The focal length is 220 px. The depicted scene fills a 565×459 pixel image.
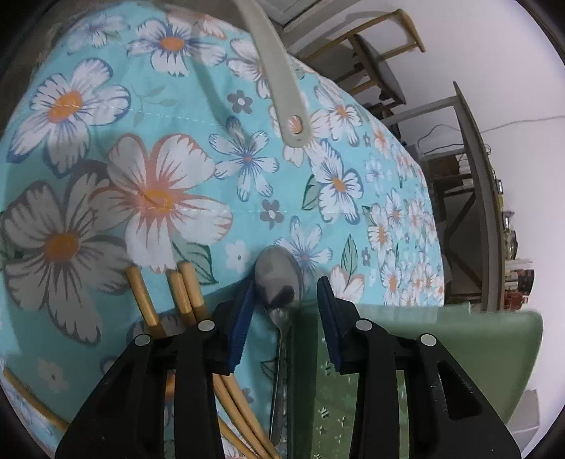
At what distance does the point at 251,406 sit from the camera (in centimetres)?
9.7

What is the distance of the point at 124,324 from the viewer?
65mm

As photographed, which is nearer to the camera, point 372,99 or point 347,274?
point 347,274

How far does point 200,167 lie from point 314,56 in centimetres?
121.8

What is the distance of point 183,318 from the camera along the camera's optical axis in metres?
0.083

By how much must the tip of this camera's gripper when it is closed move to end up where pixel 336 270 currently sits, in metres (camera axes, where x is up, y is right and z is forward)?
(0.008, 0.035, 0.031)

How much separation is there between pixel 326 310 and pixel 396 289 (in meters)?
0.187

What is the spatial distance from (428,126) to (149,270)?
216.3cm

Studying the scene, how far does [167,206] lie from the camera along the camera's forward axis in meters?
0.086

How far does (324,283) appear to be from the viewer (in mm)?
109

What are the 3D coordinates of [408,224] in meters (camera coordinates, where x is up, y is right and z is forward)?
(0.013, 0.178, 0.289)

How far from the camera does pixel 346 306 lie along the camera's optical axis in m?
0.091

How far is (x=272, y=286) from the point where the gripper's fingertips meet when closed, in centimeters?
2.0

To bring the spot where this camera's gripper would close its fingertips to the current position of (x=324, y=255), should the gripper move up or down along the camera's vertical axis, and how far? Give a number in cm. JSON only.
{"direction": "up", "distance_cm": 2.0}

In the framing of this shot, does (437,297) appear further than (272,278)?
Yes

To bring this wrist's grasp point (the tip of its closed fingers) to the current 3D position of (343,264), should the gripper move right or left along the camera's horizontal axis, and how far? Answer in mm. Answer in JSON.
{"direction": "right", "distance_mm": 42}

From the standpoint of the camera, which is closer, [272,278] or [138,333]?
[138,333]

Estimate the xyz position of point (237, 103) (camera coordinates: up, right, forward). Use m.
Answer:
(0.080, -0.032, 0.116)

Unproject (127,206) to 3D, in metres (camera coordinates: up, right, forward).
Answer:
(0.011, -0.069, 0.073)

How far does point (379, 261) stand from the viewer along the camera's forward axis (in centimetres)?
20.9

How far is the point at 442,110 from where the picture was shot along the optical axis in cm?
122.6

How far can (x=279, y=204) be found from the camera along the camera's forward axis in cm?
13.0

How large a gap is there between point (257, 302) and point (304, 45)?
1.386m

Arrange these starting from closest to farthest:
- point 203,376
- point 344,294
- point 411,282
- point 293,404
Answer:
point 203,376 < point 293,404 < point 344,294 < point 411,282

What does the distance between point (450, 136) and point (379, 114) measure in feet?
2.962

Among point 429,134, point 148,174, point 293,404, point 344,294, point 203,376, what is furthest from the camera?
point 429,134

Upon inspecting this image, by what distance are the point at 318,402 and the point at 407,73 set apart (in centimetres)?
165.3
